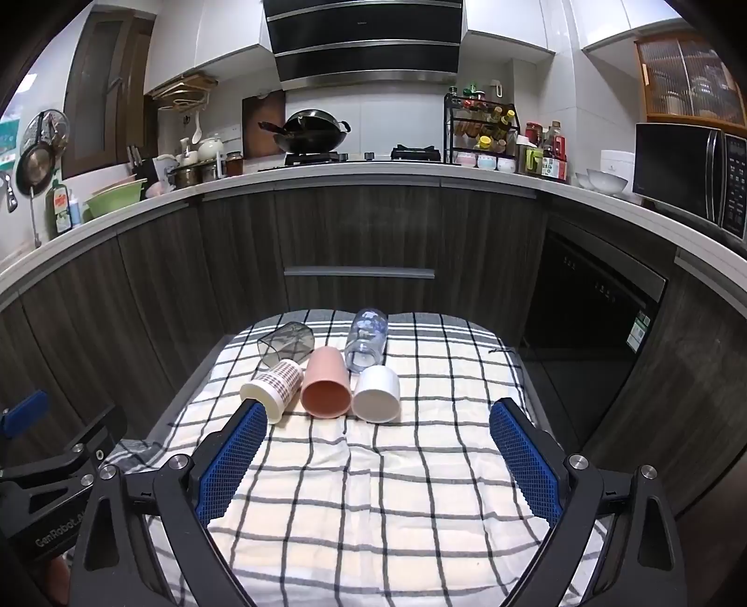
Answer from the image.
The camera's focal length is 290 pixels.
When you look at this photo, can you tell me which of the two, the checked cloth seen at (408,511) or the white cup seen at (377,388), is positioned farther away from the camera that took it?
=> The white cup
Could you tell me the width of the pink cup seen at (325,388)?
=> 0.065 m
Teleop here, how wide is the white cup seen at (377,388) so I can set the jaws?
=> 0.062 m
